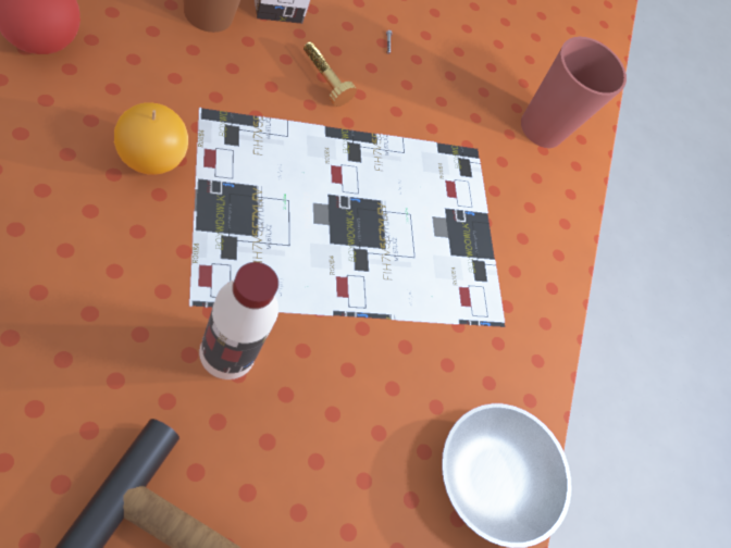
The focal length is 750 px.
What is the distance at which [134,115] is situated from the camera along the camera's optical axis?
2.090ft

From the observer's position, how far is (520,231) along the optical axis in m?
0.781

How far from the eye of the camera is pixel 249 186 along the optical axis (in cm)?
70.5

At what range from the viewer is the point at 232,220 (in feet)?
2.241

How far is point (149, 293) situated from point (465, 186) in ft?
1.122

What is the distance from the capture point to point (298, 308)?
66.4 cm

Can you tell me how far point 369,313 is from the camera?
0.683 metres

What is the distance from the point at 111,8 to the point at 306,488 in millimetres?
505

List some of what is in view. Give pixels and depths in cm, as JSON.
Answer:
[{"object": "cup", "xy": [568, 96], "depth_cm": 76.6}, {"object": "bottle", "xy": [240, 321], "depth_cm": 52.5}, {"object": "bowl", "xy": [506, 475], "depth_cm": 64.8}]

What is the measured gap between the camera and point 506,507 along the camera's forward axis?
0.635m

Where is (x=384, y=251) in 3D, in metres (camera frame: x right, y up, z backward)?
(0.018, 0.021, -0.718)

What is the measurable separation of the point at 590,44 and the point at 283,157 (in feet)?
1.137

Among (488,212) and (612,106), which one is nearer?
(488,212)

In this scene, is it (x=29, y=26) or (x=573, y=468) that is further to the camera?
(x=573, y=468)

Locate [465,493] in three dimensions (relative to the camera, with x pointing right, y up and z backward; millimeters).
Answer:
(84, -184, -629)

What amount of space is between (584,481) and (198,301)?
4.020ft

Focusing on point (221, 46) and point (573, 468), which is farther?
point (573, 468)

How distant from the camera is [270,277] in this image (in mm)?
513
